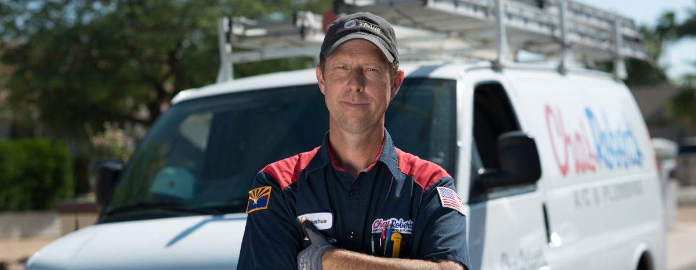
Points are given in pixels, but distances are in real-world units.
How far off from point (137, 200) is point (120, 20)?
1599cm

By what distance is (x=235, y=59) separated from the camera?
547 centimetres

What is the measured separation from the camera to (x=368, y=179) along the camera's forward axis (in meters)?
2.47

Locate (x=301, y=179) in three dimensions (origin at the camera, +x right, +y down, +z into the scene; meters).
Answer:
(-0.13, 0.13, 2.50)

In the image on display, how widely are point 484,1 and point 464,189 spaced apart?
1769 mm

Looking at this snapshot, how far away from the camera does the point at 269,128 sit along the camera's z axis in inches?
169

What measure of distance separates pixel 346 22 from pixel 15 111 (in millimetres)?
19559

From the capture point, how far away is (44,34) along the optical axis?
1891cm

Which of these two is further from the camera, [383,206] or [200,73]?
[200,73]

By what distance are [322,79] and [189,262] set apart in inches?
42.9

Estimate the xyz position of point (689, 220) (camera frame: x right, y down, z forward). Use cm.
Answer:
(705, 177, 1794)

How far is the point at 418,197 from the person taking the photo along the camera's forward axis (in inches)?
97.0

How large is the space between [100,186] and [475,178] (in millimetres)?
1991

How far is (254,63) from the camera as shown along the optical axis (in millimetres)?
17422

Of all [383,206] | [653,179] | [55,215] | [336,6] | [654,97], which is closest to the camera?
[383,206]

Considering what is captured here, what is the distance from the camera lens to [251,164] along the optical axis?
414 centimetres

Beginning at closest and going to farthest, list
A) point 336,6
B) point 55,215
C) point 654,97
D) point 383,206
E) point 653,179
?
point 383,206 → point 336,6 → point 653,179 → point 55,215 → point 654,97

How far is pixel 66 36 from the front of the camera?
19.2 m

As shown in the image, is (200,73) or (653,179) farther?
(200,73)

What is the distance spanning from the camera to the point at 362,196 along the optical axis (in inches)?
96.6

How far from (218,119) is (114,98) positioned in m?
16.0

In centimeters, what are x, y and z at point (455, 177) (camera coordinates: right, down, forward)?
(45, 18, 367)

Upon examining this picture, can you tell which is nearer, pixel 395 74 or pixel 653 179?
pixel 395 74
